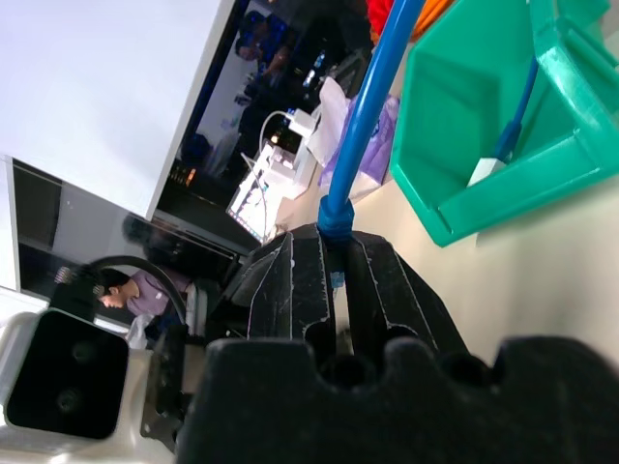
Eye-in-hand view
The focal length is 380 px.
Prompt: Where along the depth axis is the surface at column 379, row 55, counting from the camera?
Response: 3 inches.

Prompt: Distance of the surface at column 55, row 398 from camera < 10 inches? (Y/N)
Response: Y.

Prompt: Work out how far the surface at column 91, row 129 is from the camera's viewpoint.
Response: 44 inches.

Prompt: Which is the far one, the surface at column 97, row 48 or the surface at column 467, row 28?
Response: The surface at column 97, row 48.

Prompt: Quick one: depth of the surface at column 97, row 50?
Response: 37 inches.

